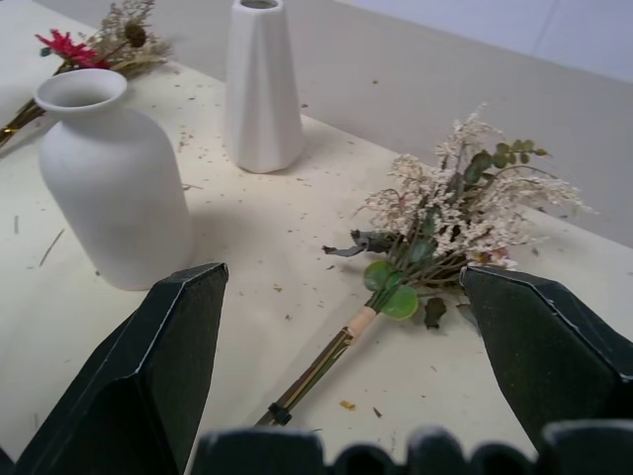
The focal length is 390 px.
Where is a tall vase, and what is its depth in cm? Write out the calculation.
Pixel: (109, 167)
Opposite edges: (59, 206), (169, 143)
Apparent span = √((169 - 59)² + (206 - 143)²) = 127 px
Actual span ≈ 6.8 cm
Depth = focal length × actual span / apparent span = 390 × 6.8 / 127 = 20.9 cm
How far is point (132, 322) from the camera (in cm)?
6.7
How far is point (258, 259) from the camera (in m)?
0.284
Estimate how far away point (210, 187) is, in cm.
33.5
